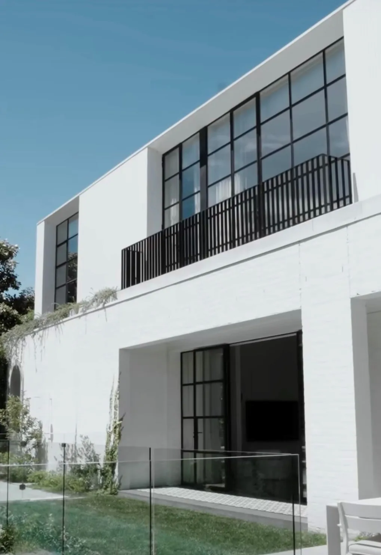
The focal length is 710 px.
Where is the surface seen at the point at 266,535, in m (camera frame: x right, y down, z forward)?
(0.68, 2.33, 6.40)

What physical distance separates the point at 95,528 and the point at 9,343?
12.4m

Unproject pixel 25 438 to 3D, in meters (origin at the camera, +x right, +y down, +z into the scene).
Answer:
(-3.59, 3.50, 15.45)

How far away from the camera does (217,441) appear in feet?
39.7

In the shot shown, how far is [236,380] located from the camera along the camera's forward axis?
48.3ft

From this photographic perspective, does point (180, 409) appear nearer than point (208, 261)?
No

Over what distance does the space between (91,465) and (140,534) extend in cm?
85

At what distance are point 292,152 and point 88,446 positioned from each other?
656cm

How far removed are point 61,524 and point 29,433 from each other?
30.8 feet

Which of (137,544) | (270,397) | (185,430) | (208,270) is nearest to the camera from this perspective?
(137,544)

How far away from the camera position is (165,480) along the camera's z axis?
6.31m

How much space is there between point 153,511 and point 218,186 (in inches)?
301

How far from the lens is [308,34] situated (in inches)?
407

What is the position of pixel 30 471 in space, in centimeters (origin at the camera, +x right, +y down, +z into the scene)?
(-163, 197, 719)

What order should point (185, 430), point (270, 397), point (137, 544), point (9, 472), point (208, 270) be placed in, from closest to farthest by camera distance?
point (137, 544), point (9, 472), point (208, 270), point (185, 430), point (270, 397)

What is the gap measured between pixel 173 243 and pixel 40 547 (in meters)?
6.68

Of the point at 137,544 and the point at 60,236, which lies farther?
the point at 60,236

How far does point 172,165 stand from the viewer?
1418cm

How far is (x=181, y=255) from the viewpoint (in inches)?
480

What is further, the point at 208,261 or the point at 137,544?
the point at 208,261

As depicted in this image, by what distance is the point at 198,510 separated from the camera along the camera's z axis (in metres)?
6.45

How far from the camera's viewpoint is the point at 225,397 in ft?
38.8

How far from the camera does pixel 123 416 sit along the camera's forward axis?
12.7 metres
